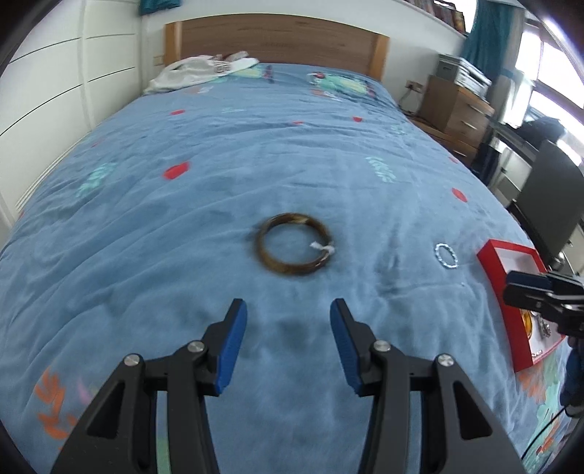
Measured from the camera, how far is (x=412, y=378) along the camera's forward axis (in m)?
0.060

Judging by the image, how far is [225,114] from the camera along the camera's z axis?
1.585 ft

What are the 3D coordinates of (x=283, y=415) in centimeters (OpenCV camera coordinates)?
(-0.4, 12.0, 12.5)

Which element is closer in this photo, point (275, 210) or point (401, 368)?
point (401, 368)

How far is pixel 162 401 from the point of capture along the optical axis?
4.49 inches

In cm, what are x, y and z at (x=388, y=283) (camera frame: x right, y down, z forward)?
(9.9, 3.8, 20.7)

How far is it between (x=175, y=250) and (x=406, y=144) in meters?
0.620

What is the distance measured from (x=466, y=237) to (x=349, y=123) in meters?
0.436

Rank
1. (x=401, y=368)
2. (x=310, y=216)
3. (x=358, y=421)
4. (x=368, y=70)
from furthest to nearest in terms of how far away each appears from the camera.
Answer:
1. (x=368, y=70)
2. (x=310, y=216)
3. (x=358, y=421)
4. (x=401, y=368)

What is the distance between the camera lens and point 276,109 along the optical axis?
0.545 meters

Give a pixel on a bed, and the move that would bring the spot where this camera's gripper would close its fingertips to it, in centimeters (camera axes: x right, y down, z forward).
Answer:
(219, 204), offset (-7.9, -8.1, 11.3)

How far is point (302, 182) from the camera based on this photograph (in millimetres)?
292

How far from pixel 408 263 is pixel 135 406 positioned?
0.258 metres

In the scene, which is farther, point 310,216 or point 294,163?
point 294,163

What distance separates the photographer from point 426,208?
309mm

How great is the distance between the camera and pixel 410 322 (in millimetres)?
179

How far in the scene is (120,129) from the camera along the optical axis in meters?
0.437

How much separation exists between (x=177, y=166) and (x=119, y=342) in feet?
0.839
